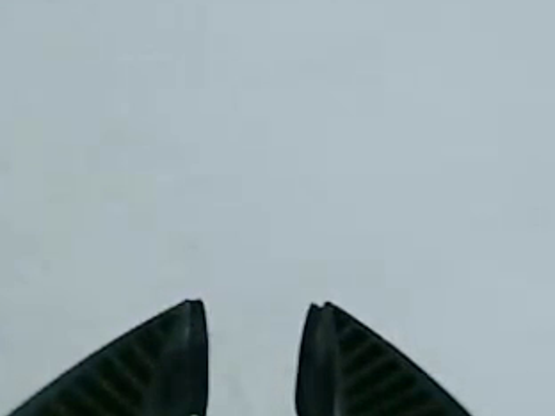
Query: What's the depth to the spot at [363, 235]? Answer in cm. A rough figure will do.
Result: 31
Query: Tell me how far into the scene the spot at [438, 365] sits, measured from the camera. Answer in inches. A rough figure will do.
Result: 12
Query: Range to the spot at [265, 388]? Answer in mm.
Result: 284
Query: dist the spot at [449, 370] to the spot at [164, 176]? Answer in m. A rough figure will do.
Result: 0.13
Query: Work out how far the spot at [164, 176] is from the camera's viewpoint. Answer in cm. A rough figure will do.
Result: 31
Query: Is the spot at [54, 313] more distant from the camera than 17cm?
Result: Yes
